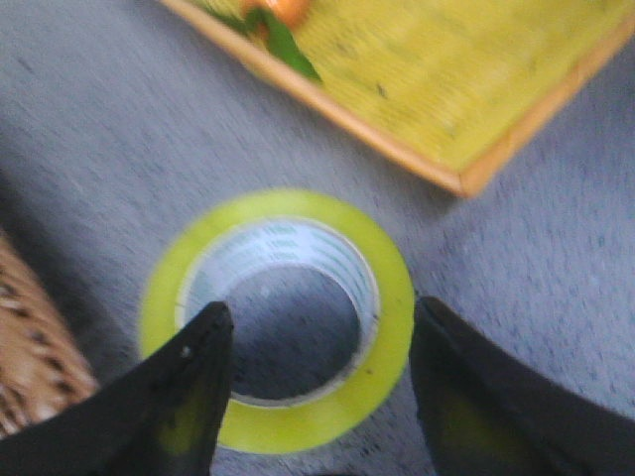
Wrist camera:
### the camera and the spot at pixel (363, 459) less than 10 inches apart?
Yep.

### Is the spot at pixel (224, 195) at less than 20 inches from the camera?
Yep.

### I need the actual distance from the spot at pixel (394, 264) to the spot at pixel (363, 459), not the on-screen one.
3.5 inches.

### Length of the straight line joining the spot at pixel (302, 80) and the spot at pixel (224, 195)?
3.1 inches.

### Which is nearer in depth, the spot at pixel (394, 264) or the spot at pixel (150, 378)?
The spot at pixel (150, 378).

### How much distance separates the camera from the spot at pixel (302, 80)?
9.4 inches.

